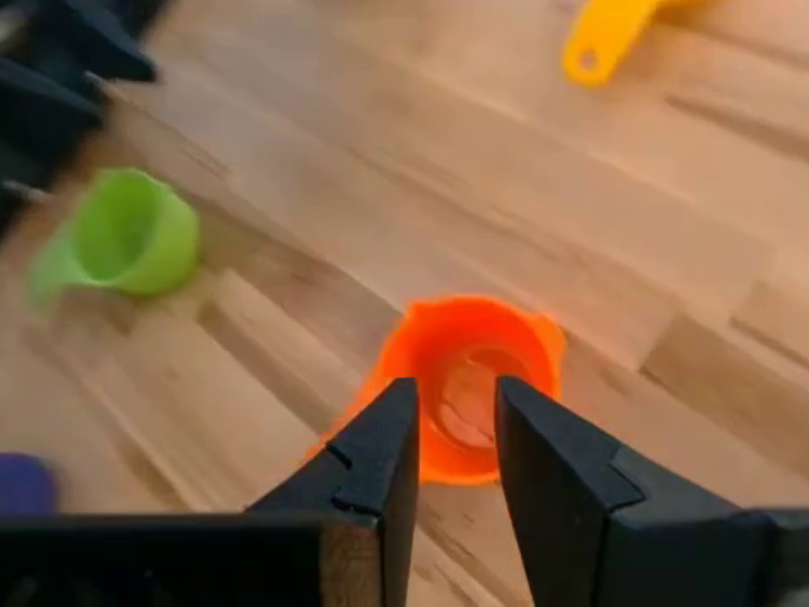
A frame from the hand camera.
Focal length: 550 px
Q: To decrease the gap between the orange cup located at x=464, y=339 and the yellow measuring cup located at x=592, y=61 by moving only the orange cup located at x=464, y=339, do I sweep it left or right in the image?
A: right
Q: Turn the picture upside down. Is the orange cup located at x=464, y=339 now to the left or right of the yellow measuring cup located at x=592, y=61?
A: right
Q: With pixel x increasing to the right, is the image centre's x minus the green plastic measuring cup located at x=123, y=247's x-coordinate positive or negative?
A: positive
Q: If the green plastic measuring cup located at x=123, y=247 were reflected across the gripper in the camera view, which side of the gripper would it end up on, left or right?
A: right
